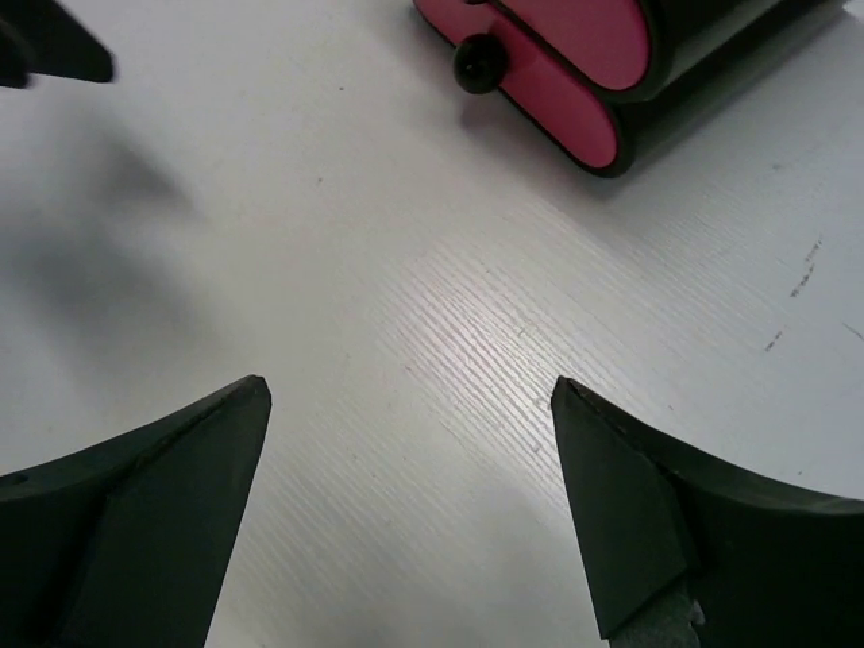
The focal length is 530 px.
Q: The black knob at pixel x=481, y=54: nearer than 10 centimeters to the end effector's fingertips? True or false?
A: false
